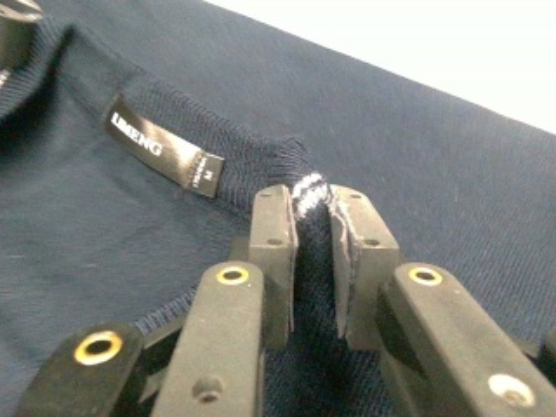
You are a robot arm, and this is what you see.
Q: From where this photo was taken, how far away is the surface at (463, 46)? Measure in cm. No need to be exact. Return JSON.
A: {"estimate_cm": 25}
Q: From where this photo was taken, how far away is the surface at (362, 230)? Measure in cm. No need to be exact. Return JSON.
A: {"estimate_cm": 8}
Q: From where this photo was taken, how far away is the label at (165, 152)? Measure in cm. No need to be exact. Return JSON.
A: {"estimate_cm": 16}
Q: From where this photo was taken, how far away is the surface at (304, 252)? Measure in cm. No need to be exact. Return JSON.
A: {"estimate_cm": 10}
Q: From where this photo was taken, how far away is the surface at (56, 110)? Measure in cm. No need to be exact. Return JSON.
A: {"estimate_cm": 18}
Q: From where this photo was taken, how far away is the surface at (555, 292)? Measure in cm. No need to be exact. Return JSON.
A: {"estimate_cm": 13}
